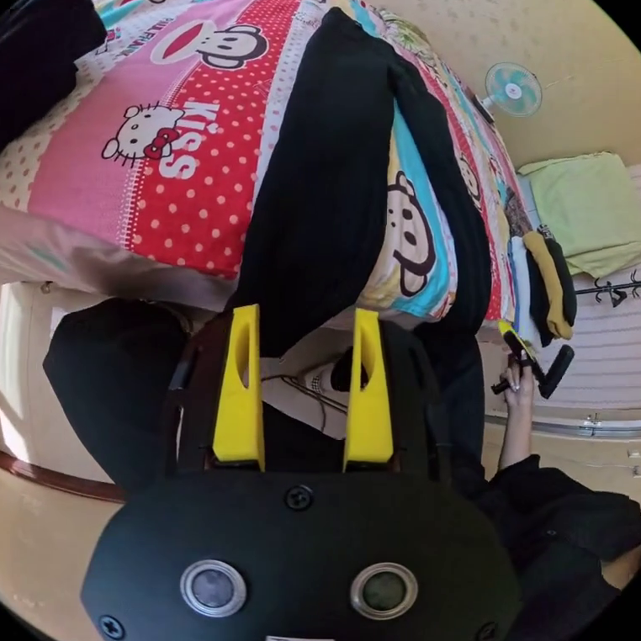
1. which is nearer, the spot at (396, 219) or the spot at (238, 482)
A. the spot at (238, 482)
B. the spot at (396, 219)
A. the spot at (238, 482)
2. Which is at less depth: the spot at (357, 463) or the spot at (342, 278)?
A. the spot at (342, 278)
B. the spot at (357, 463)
B. the spot at (357, 463)
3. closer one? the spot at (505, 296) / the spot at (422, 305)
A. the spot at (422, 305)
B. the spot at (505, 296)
A. the spot at (422, 305)
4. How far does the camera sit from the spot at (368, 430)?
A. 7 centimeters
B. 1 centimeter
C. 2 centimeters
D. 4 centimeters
A. 7 centimeters
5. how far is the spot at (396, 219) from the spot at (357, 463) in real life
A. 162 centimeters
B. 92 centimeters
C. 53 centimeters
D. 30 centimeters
D. 30 centimeters
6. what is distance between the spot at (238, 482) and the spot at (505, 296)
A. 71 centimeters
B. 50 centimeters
A. 71 centimeters
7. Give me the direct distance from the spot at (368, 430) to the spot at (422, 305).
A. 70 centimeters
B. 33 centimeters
B. 33 centimeters
